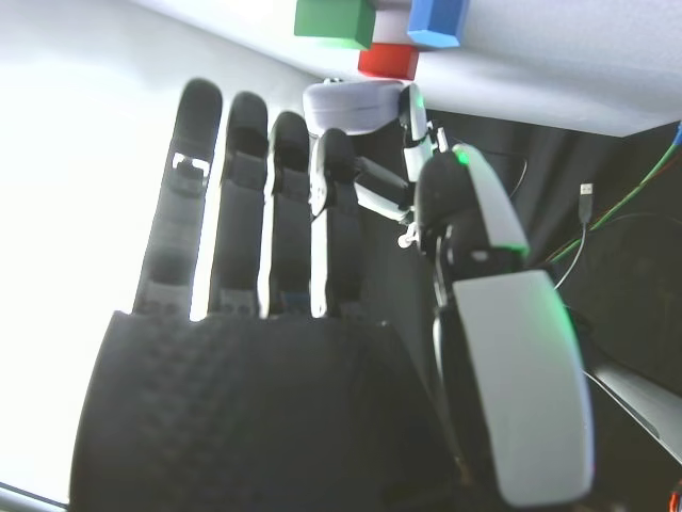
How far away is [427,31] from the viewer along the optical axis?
201mm

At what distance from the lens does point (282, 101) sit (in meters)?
0.68

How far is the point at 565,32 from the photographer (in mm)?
260
